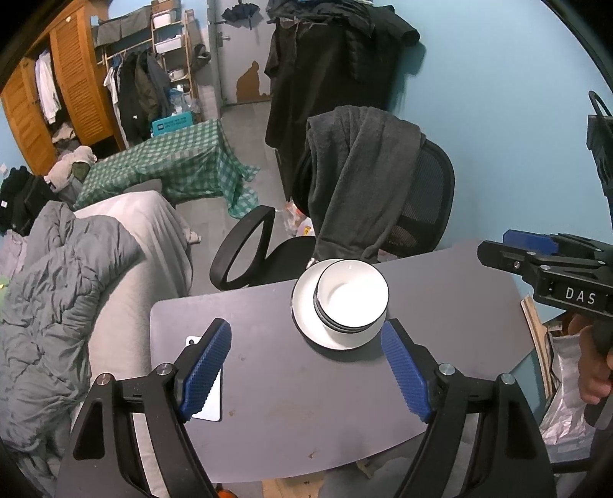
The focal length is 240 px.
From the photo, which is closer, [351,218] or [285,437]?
[285,437]

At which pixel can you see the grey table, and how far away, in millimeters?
(287, 402), 330 millimeters

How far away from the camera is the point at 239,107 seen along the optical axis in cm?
212.1

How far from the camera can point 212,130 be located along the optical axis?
1239 millimetres

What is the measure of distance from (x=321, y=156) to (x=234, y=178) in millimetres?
944

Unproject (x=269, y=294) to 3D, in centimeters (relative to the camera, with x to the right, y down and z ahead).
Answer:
(-6.9, 6.9, 42.9)

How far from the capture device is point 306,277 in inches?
15.88

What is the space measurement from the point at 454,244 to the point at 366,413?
65.6 cm

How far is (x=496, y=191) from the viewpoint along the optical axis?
49.2cm

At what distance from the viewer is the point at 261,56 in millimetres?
1734

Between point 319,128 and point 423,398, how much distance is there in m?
0.535

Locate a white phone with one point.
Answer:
[209,406]

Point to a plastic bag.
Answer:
[563, 398]

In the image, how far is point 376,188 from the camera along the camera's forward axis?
542 mm

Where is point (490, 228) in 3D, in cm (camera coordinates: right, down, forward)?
(55.3, -8.6, 54.6)

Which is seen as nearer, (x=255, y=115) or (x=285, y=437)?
(x=285, y=437)

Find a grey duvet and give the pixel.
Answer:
(58, 299)

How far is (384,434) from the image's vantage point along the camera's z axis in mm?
303

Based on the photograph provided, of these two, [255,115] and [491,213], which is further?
[255,115]

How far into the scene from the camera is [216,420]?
29.8cm

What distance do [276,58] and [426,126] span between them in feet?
2.654

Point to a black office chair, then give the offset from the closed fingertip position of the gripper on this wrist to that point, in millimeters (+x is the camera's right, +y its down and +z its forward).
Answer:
[422, 192], offset (280, -191, 379)

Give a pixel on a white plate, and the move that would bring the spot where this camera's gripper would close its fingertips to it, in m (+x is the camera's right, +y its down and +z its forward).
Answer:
[307,314], offset (0.001, 0.058, 0.239)
